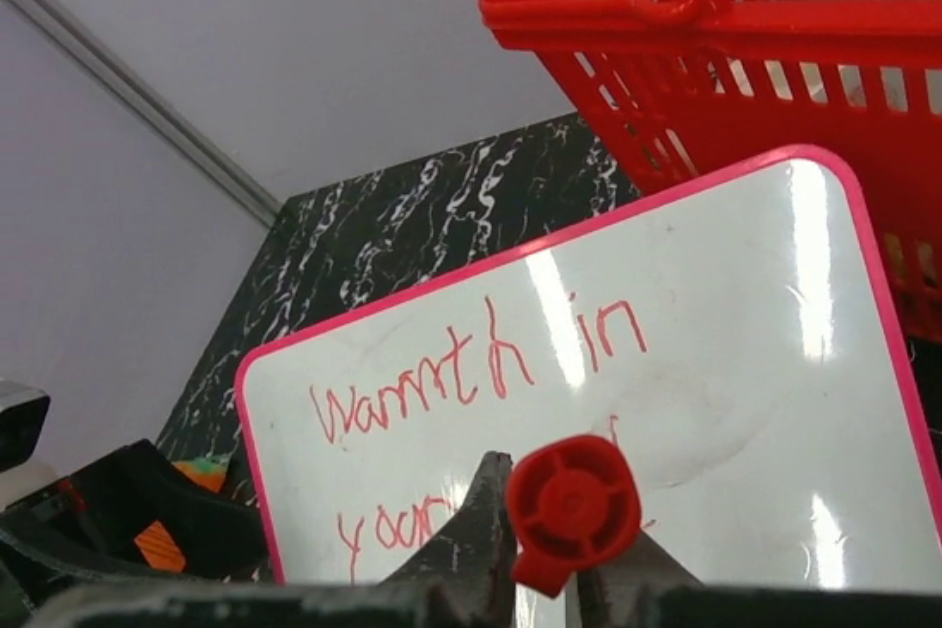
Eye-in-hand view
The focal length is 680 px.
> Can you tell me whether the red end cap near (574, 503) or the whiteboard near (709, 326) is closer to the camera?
The red end cap
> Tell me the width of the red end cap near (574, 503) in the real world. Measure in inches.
~0.6 in
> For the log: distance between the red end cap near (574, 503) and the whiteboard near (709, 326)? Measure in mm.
~216 mm
